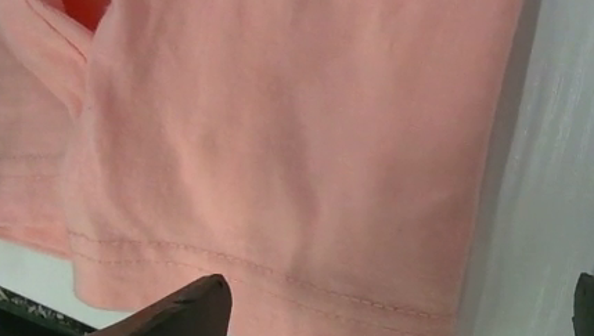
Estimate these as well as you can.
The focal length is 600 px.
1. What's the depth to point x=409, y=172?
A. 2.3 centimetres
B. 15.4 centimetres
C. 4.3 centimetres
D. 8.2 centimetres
B
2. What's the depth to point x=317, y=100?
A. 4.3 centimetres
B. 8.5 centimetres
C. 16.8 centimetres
C
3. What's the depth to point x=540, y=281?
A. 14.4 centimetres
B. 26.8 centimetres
A
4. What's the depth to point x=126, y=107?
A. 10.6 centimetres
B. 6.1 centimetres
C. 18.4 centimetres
C
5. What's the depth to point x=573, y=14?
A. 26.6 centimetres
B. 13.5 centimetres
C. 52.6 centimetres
B
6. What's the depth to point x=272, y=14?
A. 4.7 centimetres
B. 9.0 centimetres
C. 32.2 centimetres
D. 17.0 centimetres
D
